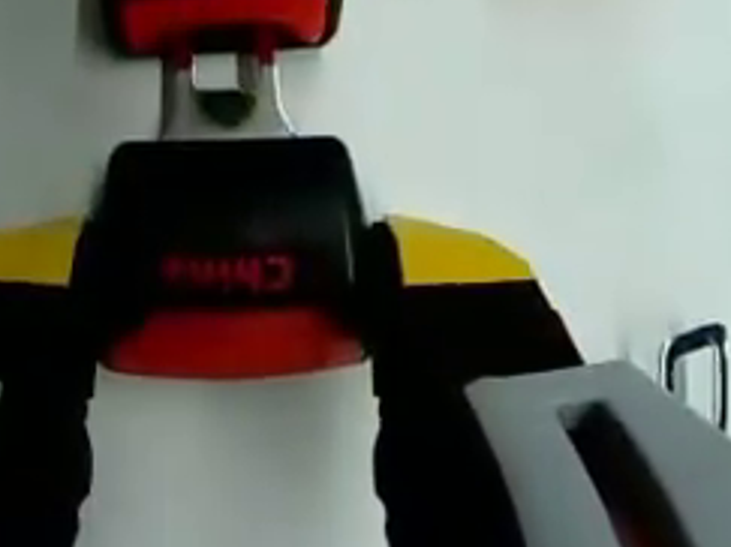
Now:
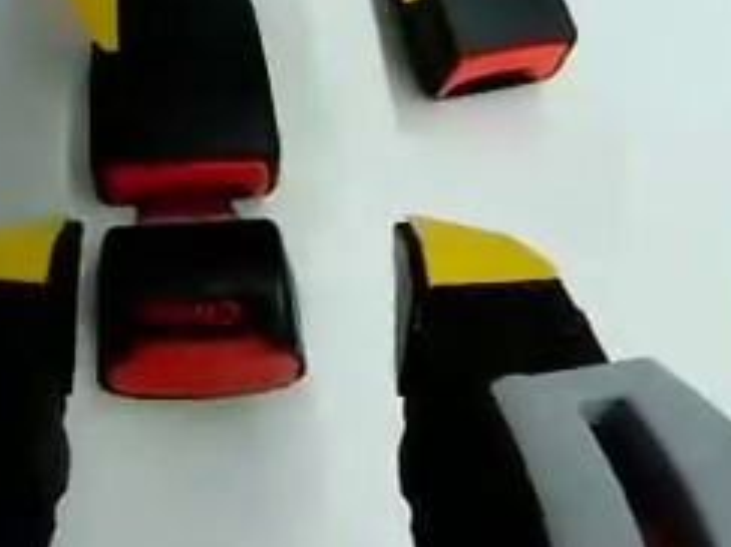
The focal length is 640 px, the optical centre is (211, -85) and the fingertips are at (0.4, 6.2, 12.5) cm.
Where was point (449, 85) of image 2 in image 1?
out of view
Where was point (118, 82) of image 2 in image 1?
out of view
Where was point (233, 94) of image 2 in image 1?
out of view
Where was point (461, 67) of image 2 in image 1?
out of view
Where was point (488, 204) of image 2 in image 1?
[568, 59]
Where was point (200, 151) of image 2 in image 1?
out of view
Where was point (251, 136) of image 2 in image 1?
out of view
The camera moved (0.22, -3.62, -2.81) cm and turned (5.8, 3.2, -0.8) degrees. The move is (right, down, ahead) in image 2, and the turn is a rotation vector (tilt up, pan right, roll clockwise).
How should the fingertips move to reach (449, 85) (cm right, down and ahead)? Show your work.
Match in image 1: out of view, so can't triangulate
Depth by eye ≈ 18.5 cm
Right of the camera ≈ 7.4 cm
Down from the camera ≈ 5.3 cm
From the fingertips = (right, down, depth) − fingertips = (7.4, 5.3, 18.5) − (0.4, 6.2, 12.5) = (7.0, -0.9, 6.0) cm
Between the fingers? no
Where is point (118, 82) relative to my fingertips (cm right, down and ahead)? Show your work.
Match in image 1: out of view, so can't triangulate
Depth by eye ≈ 16.7 cm
Right of the camera ≈ -2.5 cm
Down from the camera ≈ 4.5 cm
From the fingertips = (right, down, depth) − fingertips = (-2.5, 4.5, 16.7) − (0.4, 6.2, 12.5) = (-2.9, -1.7, 4.2) cm
Between the fingers? no
